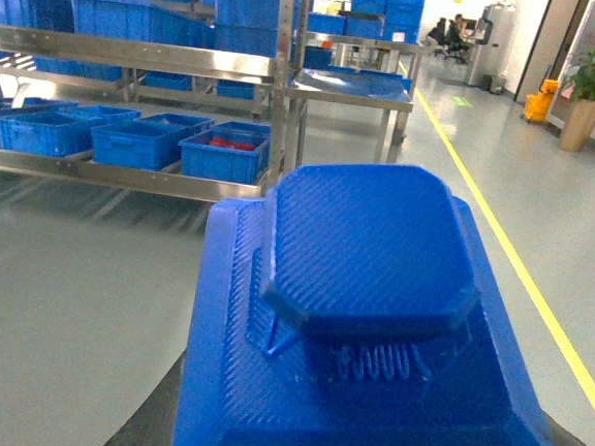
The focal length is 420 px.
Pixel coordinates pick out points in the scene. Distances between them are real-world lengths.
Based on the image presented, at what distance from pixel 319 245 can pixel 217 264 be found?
1.9cm

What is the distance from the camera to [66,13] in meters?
1.840

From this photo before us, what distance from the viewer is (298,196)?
0.067 m

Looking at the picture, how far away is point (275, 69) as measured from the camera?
1.722 metres

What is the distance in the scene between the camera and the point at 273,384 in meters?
0.061

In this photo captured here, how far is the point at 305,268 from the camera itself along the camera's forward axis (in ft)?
0.197

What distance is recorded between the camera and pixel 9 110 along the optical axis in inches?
83.20

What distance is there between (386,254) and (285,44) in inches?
69.70

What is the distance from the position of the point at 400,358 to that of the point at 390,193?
26mm

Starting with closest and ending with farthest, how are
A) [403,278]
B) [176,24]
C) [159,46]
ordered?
[403,278]
[159,46]
[176,24]

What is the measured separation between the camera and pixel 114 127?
2.092 meters

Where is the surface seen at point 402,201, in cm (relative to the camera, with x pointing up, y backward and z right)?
(0.3, -6.6, 1.6)

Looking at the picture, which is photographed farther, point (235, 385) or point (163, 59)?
point (163, 59)

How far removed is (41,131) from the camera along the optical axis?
1.883 meters

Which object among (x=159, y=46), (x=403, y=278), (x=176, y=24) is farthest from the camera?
(x=176, y=24)

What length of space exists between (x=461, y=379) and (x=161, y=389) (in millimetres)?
49

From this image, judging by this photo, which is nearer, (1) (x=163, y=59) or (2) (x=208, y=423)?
(2) (x=208, y=423)

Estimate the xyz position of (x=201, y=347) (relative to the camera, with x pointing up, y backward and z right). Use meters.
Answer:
(-0.020, -0.066, -0.015)

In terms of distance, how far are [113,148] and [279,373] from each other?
207.8cm

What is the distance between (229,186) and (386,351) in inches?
72.56

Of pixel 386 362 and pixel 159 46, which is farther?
pixel 159 46

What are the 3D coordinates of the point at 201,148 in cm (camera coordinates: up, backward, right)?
(32.7, -183.5, -41.8)

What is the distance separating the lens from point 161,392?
7.0 cm
